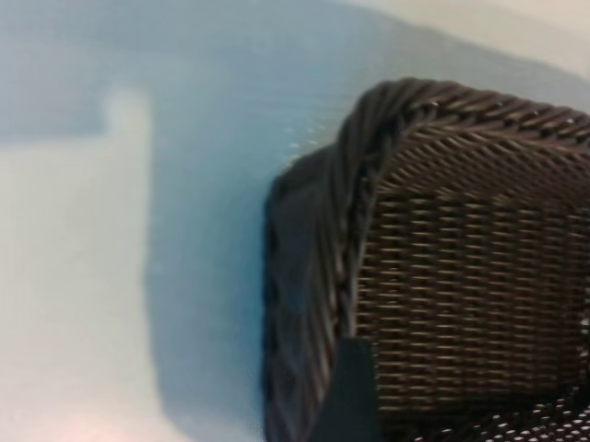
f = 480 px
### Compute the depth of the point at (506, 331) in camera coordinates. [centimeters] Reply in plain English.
In camera coordinates, the point at (506, 331) has a depth of 31.0 cm.

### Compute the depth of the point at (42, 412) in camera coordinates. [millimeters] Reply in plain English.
Looking through the camera, the point at (42, 412) is about 203 mm away.

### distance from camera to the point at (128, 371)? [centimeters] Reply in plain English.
The camera sees the point at (128, 371) at a depth of 22.0 cm.

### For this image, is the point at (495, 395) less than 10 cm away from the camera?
no

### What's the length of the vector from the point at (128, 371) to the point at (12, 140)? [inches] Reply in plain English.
The point at (128, 371) and the point at (12, 140) sit about 4.4 in from each other.

